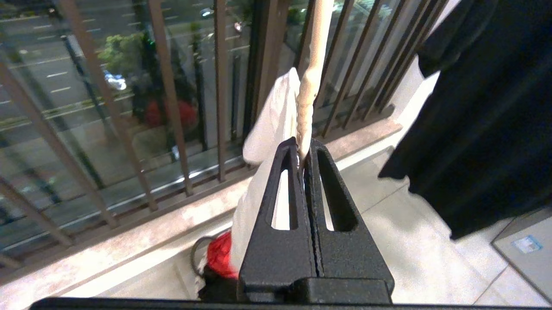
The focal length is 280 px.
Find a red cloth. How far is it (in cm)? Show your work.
Pixel: (219, 246)
Endpoints: (217, 238), (223, 277)
Apparent span = sqrt((223 - 217)**2 + (277 - 238)**2) = 39 px
True span ~ 12.8 cm
Distance = focal length * true span / apparent span = 280 * 12.8 / 39 = 91.9 cm
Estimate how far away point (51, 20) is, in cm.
47.8
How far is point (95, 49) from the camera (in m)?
0.544
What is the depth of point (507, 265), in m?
1.411
